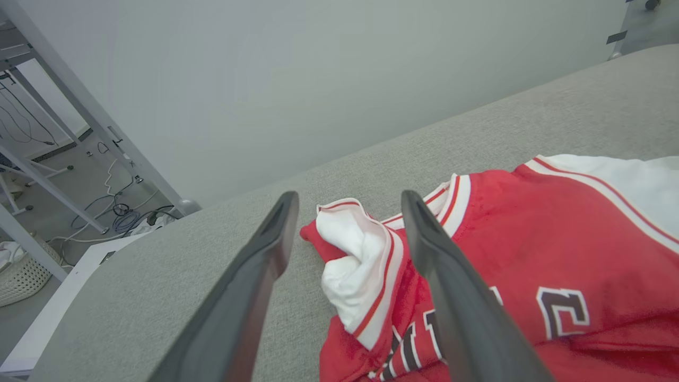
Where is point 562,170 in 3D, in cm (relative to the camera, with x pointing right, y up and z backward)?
(18.8, 1.1, -21.3)

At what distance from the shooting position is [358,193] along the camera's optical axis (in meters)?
0.295

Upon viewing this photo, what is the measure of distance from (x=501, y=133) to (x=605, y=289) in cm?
21.4

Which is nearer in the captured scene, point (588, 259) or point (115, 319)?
point (588, 259)

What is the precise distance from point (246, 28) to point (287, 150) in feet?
0.816

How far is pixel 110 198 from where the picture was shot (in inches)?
51.47

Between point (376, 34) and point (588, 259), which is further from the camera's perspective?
point (376, 34)

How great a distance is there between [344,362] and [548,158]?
0.804 ft

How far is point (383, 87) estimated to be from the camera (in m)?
0.543

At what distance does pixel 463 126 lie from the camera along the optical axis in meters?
0.341

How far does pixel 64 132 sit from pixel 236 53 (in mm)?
2632

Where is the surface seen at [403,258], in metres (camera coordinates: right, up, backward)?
(0.044, -0.051, -0.175)

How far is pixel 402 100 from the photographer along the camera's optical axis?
0.570 meters

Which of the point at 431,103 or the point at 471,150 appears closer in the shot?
the point at 471,150

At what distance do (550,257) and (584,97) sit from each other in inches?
11.16

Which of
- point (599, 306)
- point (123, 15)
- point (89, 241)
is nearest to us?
point (599, 306)

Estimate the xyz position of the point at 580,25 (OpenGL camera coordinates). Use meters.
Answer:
(0.544, 0.356, -0.556)

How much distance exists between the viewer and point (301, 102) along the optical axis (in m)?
0.529

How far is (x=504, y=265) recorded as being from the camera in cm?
16.3

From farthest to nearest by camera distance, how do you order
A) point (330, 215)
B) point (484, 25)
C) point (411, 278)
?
point (484, 25) > point (330, 215) > point (411, 278)

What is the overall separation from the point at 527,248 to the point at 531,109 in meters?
0.245

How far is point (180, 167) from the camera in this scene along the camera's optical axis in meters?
0.570

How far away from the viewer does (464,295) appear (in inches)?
2.45
